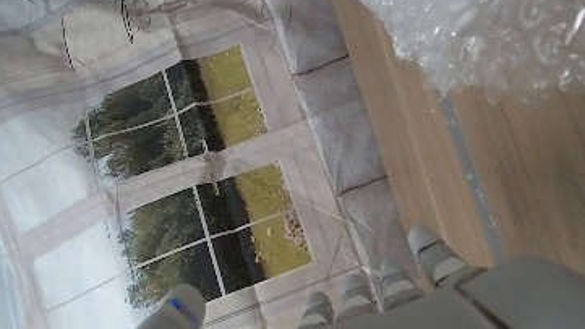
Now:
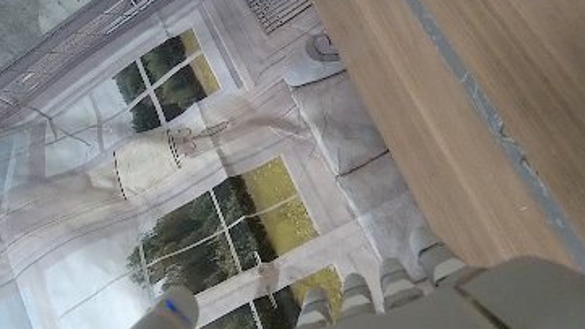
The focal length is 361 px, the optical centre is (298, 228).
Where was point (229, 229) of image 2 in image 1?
[179, 114]
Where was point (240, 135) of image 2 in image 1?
[199, 15]
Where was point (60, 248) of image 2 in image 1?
[1, 112]
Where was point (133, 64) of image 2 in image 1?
out of view
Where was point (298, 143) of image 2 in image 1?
[259, 33]
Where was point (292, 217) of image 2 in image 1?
[244, 111]
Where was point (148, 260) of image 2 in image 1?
[93, 134]
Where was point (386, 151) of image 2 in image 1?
[346, 56]
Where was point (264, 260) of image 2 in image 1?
[212, 149]
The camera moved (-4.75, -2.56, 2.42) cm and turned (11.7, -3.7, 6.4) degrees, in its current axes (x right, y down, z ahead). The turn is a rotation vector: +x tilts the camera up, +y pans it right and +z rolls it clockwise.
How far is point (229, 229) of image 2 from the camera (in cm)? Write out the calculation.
Match in image 1: (179, 114)
Lens distortion: small, but non-square pixels can throw off triangulation
Depth: about 54.6 cm
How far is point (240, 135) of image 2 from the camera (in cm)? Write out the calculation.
Match in image 1: (199, 15)
Lens distortion: small, but non-square pixels can throw off triangulation
Depth: about 62.1 cm
